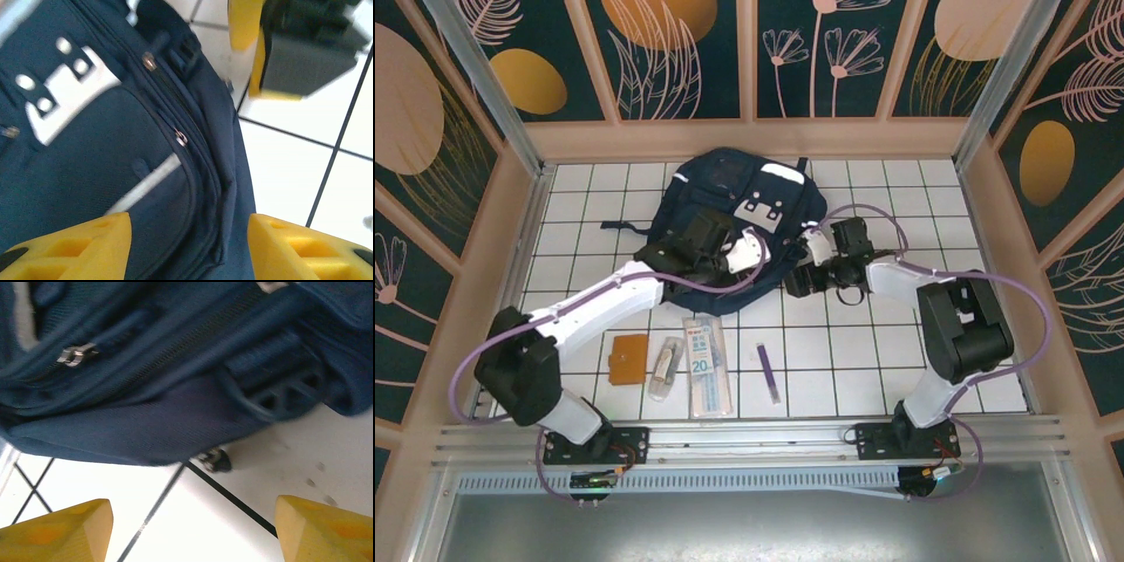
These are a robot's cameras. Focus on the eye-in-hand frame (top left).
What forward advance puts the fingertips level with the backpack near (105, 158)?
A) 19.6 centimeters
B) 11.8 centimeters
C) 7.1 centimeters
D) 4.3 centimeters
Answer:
B
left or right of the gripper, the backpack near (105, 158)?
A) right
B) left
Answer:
B
